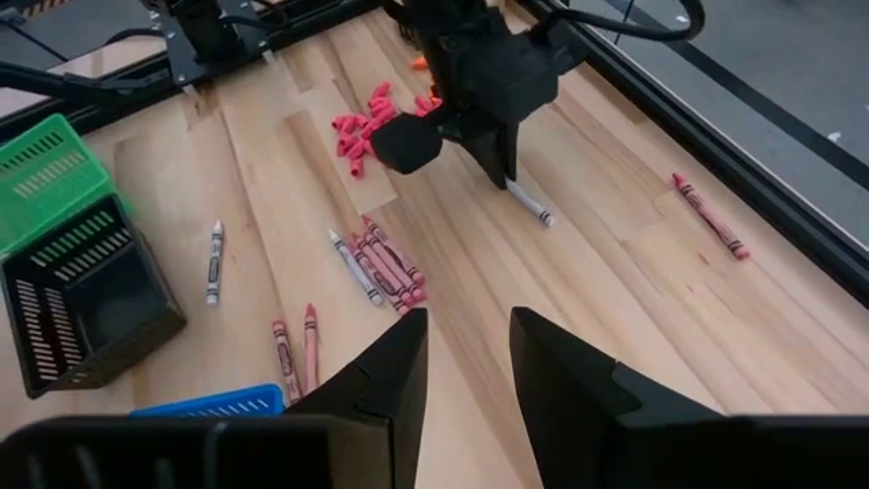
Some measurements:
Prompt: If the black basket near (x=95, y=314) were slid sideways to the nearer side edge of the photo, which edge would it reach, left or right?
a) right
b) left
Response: b

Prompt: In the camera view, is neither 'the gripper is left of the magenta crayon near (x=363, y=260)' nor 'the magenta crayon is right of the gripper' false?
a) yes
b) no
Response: b

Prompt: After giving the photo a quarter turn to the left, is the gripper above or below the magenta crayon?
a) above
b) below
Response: a

